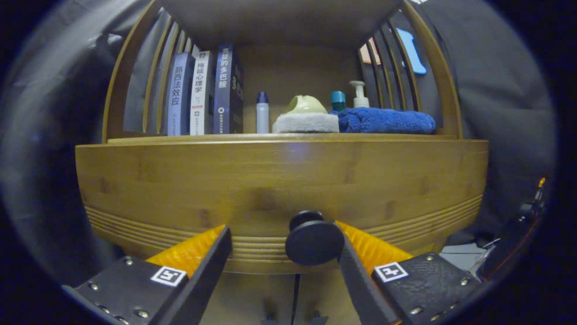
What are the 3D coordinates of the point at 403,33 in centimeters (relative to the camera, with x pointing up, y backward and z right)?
(70.4, -58.8, 57.2)

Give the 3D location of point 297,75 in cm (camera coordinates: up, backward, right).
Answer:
(30.1, -52.5, 3.0)

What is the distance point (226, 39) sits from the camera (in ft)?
1.45

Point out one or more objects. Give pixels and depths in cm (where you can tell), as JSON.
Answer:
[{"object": "desk", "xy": [282, 138]}, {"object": "drawer", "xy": [282, 183]}, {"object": "round knob", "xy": [314, 241], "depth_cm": 11.8}]

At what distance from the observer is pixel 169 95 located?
33.7 cm

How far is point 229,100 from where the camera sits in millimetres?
367

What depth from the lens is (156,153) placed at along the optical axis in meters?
0.15

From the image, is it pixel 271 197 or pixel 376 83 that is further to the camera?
pixel 376 83

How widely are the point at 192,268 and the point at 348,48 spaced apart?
0.72 metres

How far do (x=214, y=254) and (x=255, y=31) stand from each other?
59.0 cm

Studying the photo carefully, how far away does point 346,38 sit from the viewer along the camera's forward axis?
45.3 cm

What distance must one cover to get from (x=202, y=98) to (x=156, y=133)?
13.0 centimetres

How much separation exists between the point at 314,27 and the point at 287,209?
537 mm

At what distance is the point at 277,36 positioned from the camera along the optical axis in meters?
0.45

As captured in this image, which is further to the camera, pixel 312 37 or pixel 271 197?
pixel 312 37

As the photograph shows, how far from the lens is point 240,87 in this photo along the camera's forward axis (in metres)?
0.46

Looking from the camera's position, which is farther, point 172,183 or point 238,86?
point 238,86

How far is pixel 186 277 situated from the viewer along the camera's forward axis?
66mm
